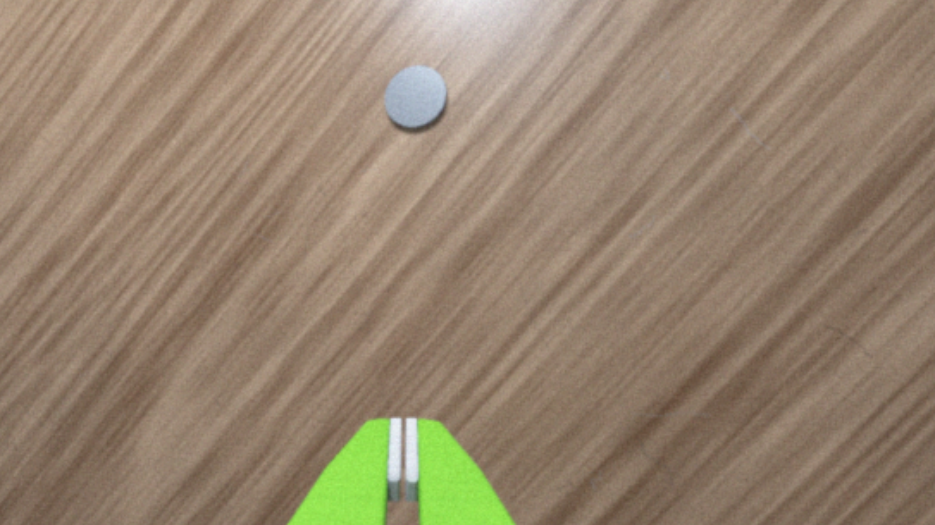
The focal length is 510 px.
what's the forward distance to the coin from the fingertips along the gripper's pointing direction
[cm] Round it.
9
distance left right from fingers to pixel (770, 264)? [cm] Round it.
right by 10
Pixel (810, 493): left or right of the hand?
right
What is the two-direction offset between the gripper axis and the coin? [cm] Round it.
right by 0; up by 7
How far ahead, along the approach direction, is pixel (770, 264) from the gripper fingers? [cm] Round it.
5
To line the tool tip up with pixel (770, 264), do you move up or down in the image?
up
